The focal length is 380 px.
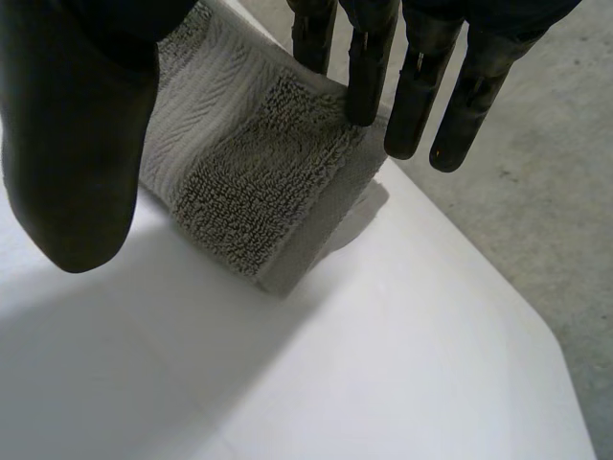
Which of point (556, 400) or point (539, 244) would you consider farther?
point (539, 244)

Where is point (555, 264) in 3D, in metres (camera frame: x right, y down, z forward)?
(0.378, 0.056, 0.562)

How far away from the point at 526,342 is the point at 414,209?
0.215 m

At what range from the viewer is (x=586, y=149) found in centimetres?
51.0

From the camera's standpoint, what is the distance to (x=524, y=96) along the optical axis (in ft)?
1.717

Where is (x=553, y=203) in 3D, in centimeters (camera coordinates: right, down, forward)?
(36.3, -3.4, 54.3)

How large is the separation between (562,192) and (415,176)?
0.681 ft

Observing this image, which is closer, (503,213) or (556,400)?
(556,400)

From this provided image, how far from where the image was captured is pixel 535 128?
0.528m

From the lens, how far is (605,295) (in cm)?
54.5

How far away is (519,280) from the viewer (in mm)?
588

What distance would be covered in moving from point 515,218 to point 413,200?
6.52 inches

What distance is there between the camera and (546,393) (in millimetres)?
394

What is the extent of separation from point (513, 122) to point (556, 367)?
0.334 metres

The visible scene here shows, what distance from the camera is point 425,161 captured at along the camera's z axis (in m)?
0.602

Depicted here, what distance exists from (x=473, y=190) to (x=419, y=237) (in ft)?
0.597

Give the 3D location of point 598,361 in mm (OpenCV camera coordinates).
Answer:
(452, 206, 572)

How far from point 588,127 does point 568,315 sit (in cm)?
27.9

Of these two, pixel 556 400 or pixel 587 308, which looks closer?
pixel 556 400

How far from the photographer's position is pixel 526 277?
1.914ft

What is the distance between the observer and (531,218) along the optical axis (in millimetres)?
560
